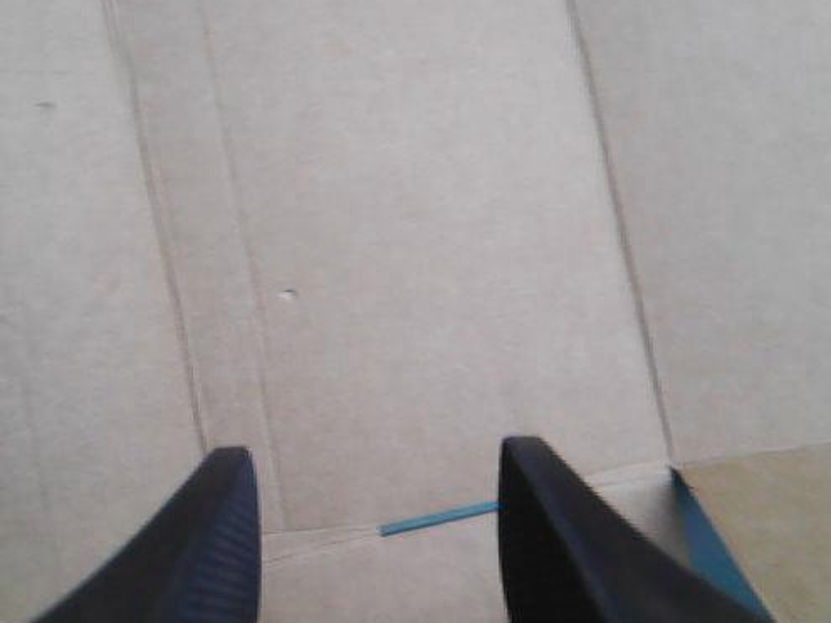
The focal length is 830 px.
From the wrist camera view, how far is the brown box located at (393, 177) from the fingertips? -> Around 21.7 cm to the brown box located at (393, 177).
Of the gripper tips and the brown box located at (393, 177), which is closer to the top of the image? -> The brown box located at (393, 177) is nearer the top of the image than the gripper tips.
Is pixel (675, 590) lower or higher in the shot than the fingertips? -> Pixel (675, 590) is lower in the shot.
